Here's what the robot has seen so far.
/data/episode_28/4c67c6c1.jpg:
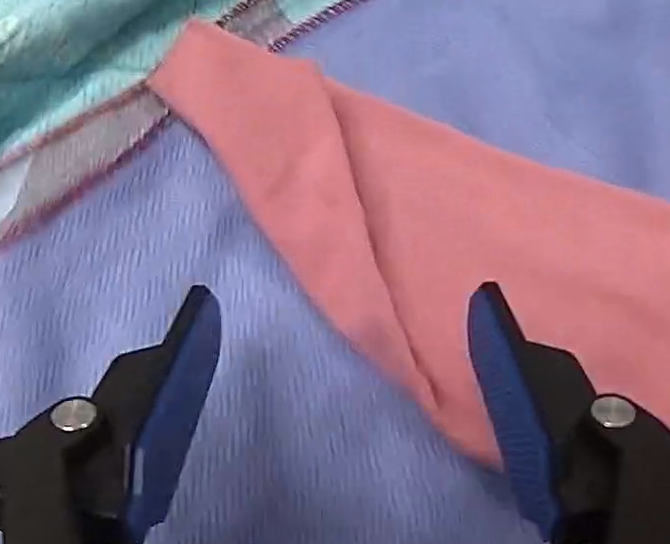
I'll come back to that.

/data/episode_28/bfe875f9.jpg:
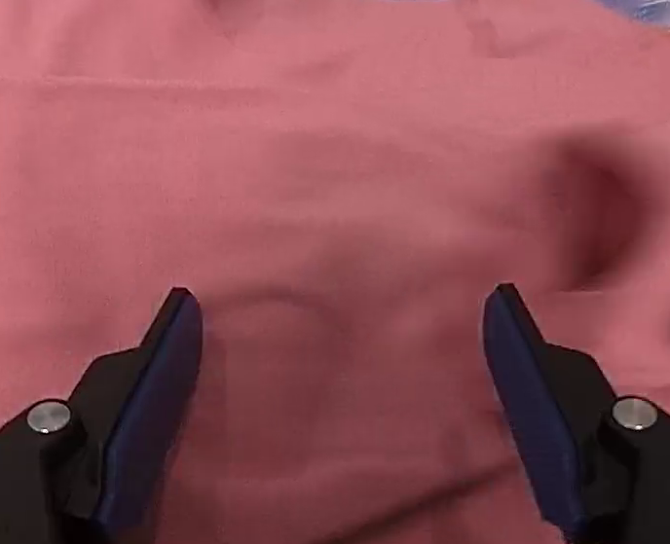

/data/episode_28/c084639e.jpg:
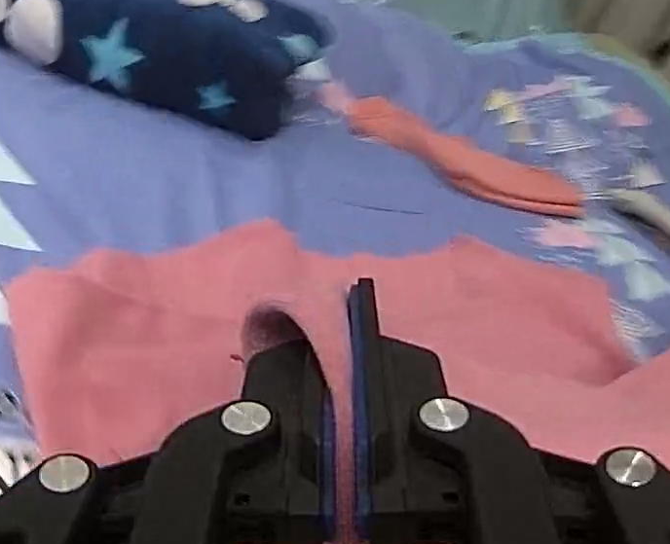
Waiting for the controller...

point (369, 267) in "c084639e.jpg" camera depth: 0.41 m
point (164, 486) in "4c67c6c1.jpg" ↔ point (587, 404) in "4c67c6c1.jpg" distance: 0.06 m
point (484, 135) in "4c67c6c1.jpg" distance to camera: 0.19 m
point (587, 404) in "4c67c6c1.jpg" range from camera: 0.08 m
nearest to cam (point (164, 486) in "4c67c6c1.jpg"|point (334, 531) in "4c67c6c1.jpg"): Point (164, 486) in "4c67c6c1.jpg"
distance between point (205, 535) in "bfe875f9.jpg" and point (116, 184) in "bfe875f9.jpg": 0.09 m
